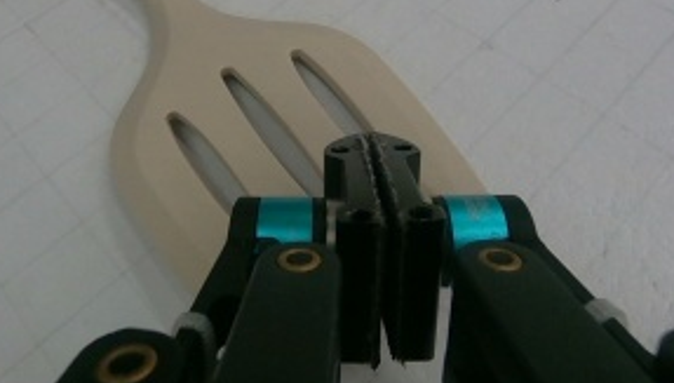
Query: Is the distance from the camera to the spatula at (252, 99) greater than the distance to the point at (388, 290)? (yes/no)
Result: Yes
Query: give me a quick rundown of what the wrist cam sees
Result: A beige slotted spatula lies on a pale surface with a faint grid of lines. The black gripper, with two teal bands, is in front of it and covers part of the spatula's head.
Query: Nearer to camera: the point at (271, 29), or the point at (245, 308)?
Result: The point at (245, 308)
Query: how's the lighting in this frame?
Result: Fairly dim and soft.
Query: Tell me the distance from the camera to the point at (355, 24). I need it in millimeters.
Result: About 158 millimetres
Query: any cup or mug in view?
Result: No, none in view.
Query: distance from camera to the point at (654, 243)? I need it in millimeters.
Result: About 124 millimetres
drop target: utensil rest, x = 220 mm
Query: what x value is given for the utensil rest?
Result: The utensil rest is at x = 220 mm.
